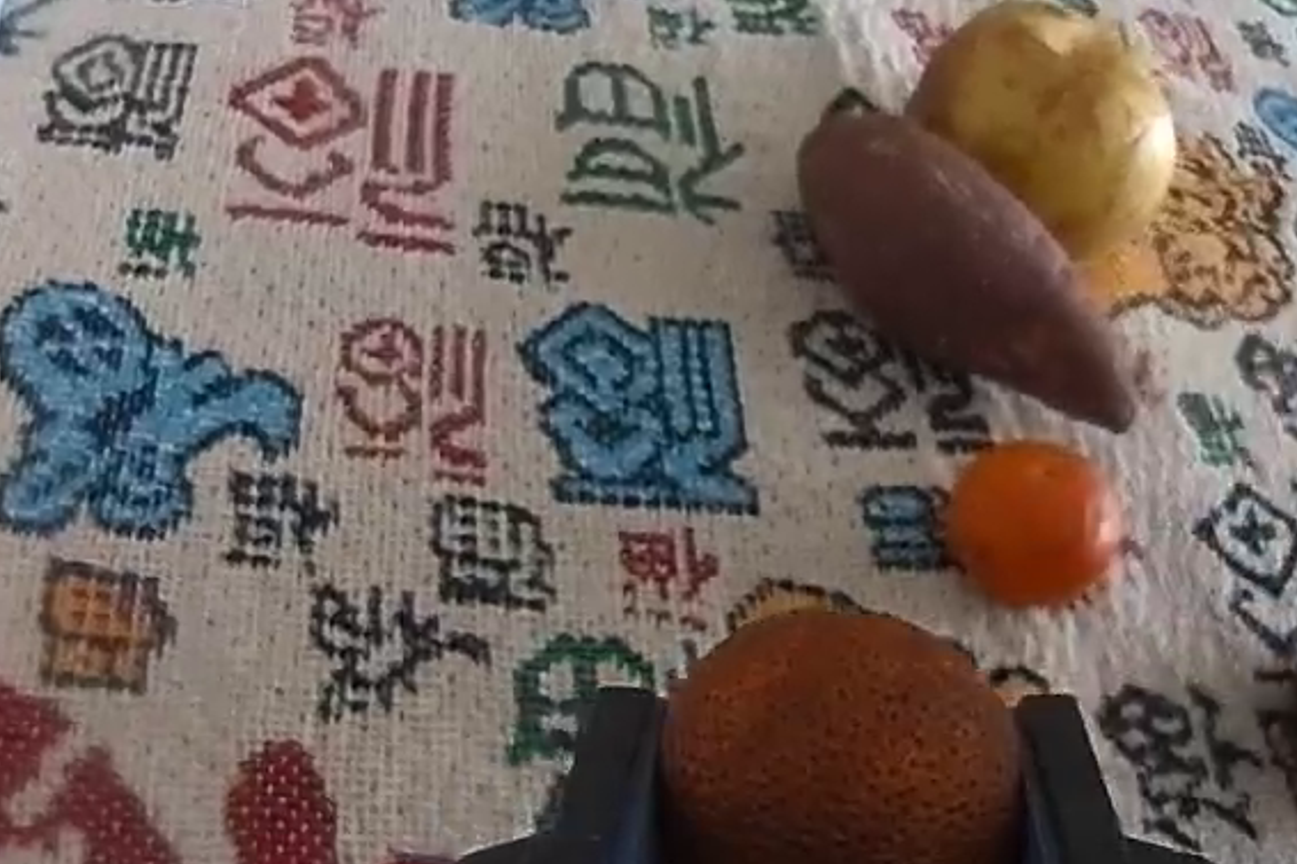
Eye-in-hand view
Would carrying the dark brown fruit at x=837, y=752 to the orange at x=1027, y=514 move it farther from the camera or closer to the camera?
farther
Is the width of the orange at x=1027, y=514 over 2 cm?
yes
Identify the direction, left or right, in which the orange at x=1027, y=514 must move to be horizontally centred in the picture.
left
